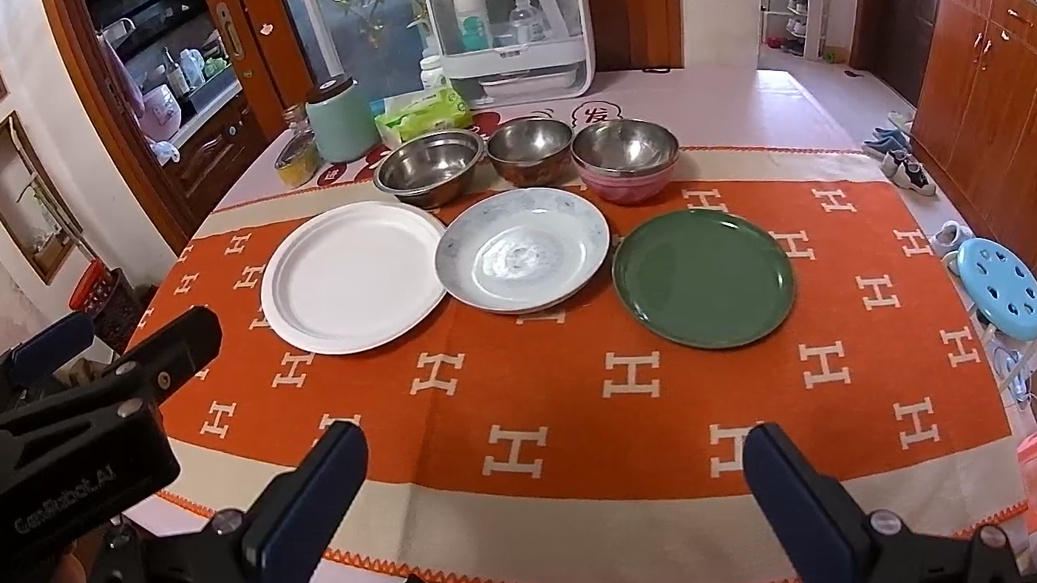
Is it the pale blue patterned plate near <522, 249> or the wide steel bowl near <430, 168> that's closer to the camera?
pale blue patterned plate

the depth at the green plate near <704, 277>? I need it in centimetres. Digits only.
41.6

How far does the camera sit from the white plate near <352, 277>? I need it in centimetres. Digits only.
47.4

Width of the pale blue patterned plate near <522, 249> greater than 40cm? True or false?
False

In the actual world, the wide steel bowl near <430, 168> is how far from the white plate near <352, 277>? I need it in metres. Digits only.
0.208

